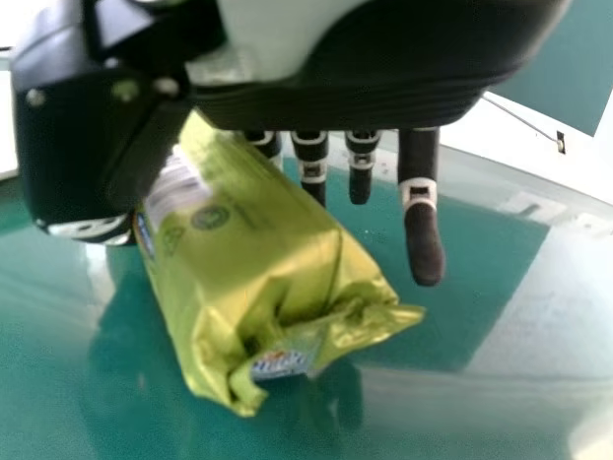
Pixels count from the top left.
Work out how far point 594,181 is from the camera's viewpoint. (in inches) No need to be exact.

Its depth is about 22 in.

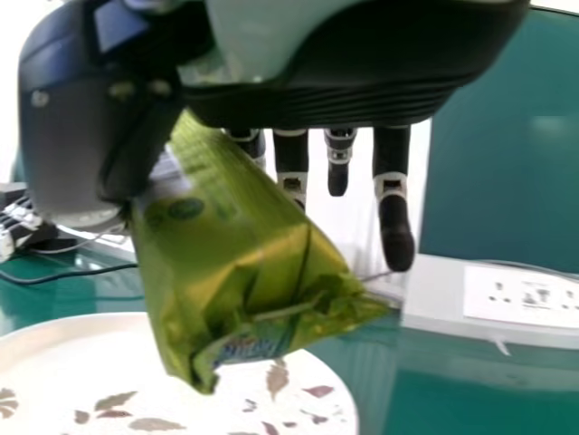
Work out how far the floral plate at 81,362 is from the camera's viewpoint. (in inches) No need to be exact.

Its depth is about 9 in.

